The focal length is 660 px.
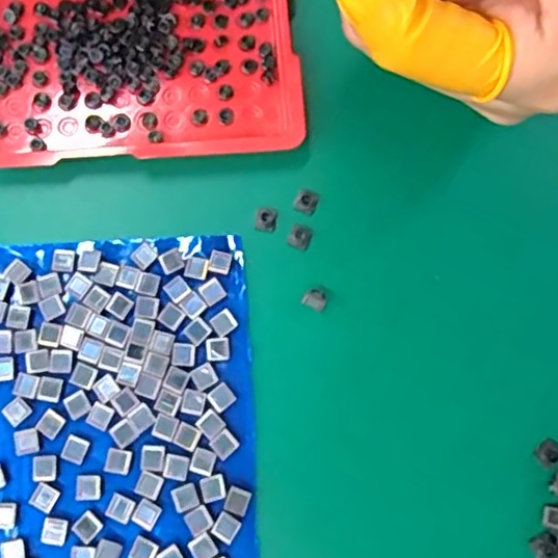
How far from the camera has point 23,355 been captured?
0.585 ft

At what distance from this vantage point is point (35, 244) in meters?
0.18

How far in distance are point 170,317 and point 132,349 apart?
1.4 centimetres

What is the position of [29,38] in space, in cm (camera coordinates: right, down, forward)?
(-7.7, -7.4, 19.4)

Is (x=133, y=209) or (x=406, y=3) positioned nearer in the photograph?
(x=406, y=3)

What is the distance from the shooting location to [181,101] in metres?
0.20

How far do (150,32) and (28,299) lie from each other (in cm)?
8.8

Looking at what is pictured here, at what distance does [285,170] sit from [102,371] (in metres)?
0.08

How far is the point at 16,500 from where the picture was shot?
173 millimetres

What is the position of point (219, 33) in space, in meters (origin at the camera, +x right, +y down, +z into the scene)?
(-0.018, -0.076, 0.199)

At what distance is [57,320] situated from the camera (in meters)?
0.18

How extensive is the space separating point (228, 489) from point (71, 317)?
0.205 ft

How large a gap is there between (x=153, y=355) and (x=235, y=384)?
24 mm

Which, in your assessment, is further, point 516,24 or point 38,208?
point 38,208

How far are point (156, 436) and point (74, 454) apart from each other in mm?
22

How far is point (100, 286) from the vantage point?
0.600 ft

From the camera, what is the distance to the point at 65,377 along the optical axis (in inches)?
7.02

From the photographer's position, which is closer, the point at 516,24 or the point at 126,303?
the point at 516,24

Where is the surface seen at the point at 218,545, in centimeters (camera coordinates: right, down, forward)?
(-1.6, 6.8, 17.4)

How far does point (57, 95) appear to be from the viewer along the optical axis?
0.629 ft

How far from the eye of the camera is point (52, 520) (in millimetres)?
173
